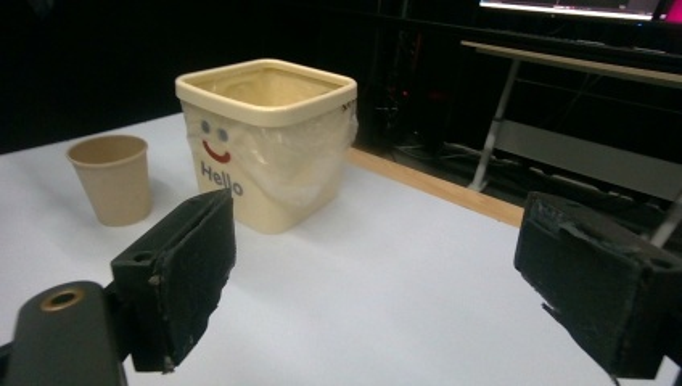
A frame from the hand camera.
Operator: How far away does the spot at pixel x=417, y=248 sit from the point where this was shot?
Robot: 0.394m.
Operator: How far away does the spot at pixel x=129, y=76 sit from the point where this was shot?
Robot: 0.757m.
Operator: How far away does the spot at pixel x=267, y=340 sit from the point where this was shot?
Robot: 0.278m.
